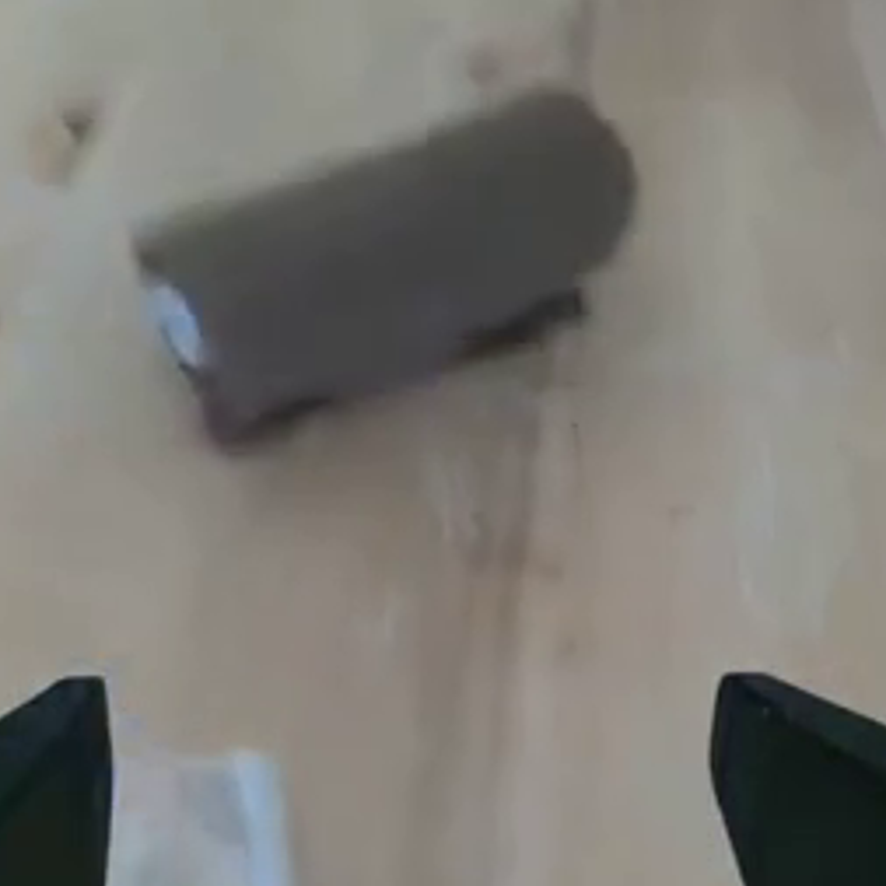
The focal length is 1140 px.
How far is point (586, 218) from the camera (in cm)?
24.8
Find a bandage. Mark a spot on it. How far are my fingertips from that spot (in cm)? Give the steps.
Where the fingertips would meet: at (422, 740), depth ≈ 10.9 cm
Bandage: at (386, 222), depth ≈ 23.3 cm
Forward = object depth − fingertip depth = 23.3 − 10.9 = 12.4 cm
Right of the fingertips ≈ 0.5 cm
Down from the fingertips ≈ -8.5 cm
Distance = √(forward² + right² + down²) = √(12.4² + 0.5² + (-8.5)²) = 15.0 cm
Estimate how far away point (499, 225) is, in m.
0.241
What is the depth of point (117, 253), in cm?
27.4
